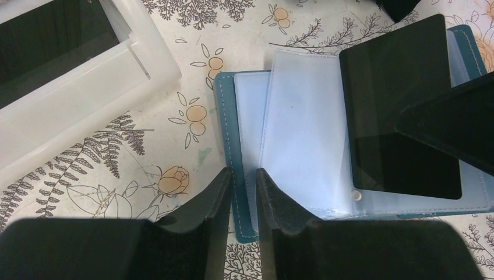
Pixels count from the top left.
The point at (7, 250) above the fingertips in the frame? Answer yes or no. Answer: no
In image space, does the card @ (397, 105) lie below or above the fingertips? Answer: above
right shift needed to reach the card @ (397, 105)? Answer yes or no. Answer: yes
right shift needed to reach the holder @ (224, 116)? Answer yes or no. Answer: no
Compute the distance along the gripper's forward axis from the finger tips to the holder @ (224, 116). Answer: 2.8 cm
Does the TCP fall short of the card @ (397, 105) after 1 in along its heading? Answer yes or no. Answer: no
